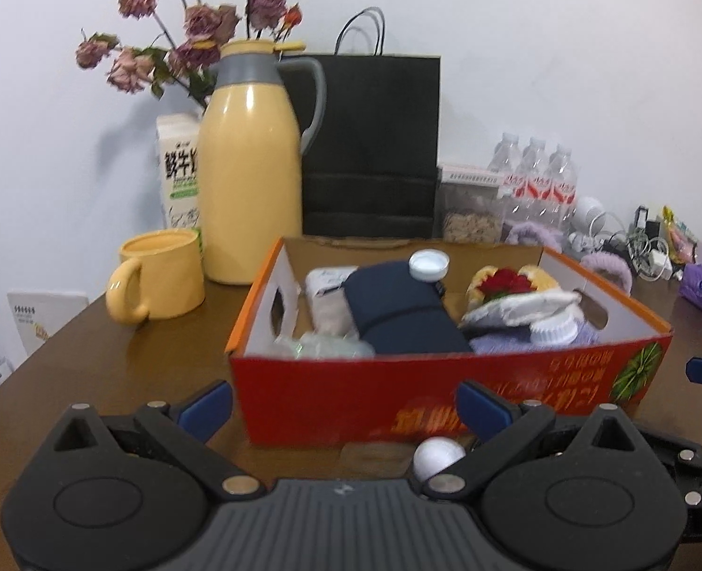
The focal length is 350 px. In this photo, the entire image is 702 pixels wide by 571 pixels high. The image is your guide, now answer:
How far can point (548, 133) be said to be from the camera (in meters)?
0.585

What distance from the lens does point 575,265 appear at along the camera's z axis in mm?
334

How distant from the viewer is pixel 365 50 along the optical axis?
1.770 feet

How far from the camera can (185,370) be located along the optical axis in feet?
0.856

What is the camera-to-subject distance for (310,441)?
19.1 cm

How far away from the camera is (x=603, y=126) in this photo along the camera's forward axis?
566 mm

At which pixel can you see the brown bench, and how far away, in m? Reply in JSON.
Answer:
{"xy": [112, 358], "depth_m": 0.264}

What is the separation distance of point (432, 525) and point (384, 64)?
0.561 metres

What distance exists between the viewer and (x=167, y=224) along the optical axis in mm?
478

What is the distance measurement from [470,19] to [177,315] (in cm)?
70.4

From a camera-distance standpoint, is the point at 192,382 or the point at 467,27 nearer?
the point at 192,382

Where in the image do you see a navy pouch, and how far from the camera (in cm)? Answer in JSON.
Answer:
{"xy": [404, 307], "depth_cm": 24.1}

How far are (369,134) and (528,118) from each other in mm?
344

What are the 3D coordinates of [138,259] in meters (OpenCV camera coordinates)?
(-0.211, -0.027, 0.303)

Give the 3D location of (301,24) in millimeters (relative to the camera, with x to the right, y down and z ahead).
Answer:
(-89, -484, 517)

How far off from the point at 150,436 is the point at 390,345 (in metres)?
0.168

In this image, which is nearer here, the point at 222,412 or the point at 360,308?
the point at 222,412

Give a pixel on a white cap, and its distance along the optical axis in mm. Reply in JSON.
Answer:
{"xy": [439, 457], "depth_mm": 178}

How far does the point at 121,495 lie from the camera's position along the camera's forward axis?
0.046m

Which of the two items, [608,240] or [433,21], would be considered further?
[608,240]
